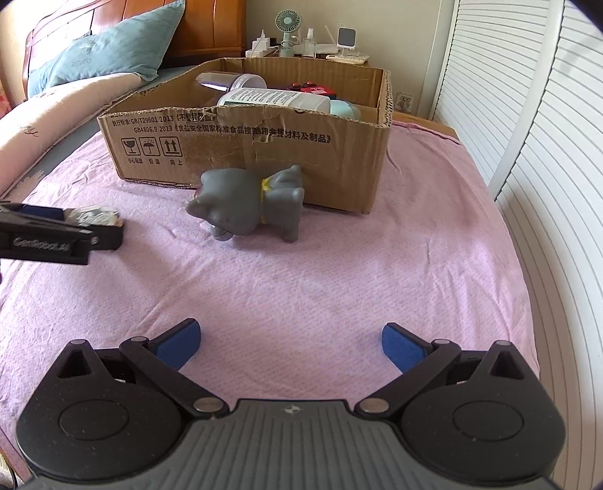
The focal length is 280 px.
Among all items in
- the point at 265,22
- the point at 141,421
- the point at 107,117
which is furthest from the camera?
the point at 265,22

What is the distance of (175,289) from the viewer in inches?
6.67

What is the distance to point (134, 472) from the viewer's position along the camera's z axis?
1.28 inches

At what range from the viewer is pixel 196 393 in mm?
61

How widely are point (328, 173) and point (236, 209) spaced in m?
0.068

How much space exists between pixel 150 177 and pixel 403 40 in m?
1.238

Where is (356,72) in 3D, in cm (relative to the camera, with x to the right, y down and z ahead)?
(9.0, -25.8, 32.0)

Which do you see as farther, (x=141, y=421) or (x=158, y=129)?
(x=158, y=129)

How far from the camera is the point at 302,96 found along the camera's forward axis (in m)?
0.183

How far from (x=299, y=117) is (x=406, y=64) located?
121.9 centimetres

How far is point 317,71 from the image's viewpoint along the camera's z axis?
333 mm

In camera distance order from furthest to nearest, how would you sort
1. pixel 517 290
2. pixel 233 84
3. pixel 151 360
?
pixel 233 84 > pixel 517 290 > pixel 151 360

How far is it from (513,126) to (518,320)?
1.894ft

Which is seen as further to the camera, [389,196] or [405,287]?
[389,196]

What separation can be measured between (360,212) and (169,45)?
49.33 inches

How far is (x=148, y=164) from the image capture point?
0.223 m

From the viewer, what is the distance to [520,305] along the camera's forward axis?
0.513 ft

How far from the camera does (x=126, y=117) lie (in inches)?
7.30

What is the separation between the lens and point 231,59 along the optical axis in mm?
342

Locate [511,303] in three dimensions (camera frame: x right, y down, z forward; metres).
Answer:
(0.161, 0.033, 0.157)

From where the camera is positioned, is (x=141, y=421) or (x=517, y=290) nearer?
(x=141, y=421)

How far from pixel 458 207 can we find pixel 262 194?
0.606 feet

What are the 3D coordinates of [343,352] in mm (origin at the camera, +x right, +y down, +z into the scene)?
(28, 51, 146)
